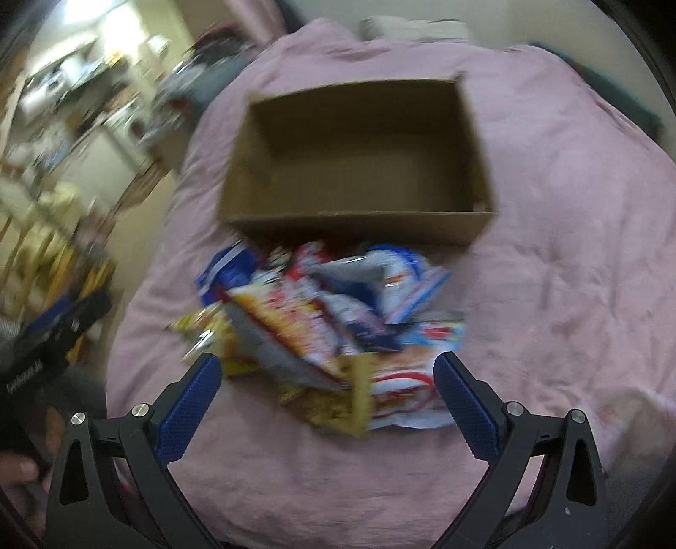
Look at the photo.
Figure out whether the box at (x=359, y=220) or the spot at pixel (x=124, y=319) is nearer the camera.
The box at (x=359, y=220).
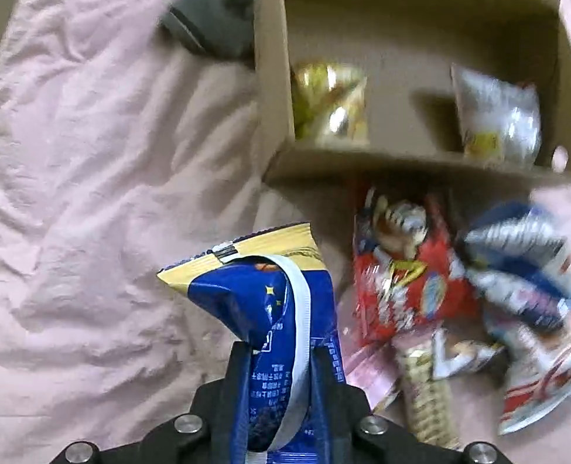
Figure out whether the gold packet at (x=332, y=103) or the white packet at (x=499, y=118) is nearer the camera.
The gold packet.
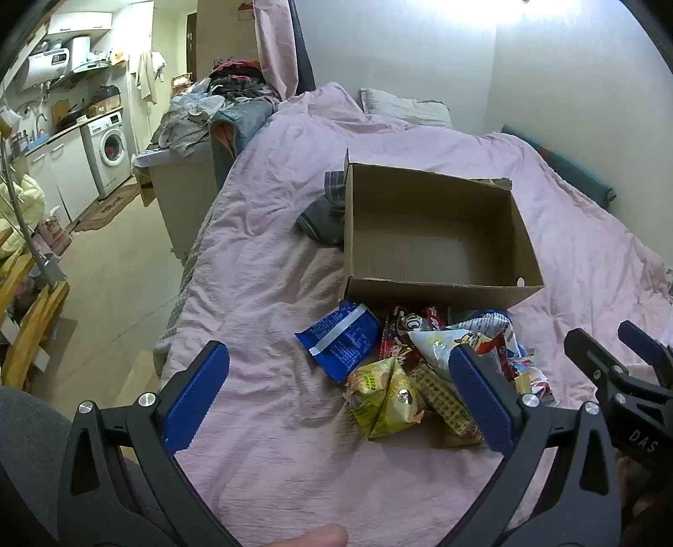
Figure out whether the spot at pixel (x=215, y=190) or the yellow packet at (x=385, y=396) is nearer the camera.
The yellow packet at (x=385, y=396).
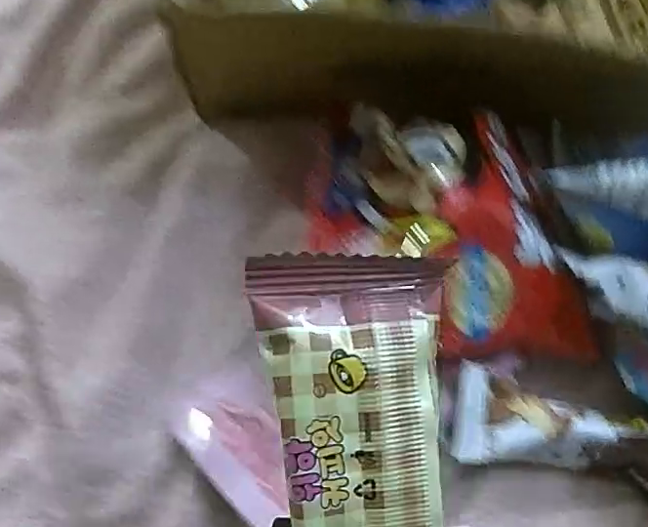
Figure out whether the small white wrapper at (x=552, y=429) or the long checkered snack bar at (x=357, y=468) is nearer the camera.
The long checkered snack bar.
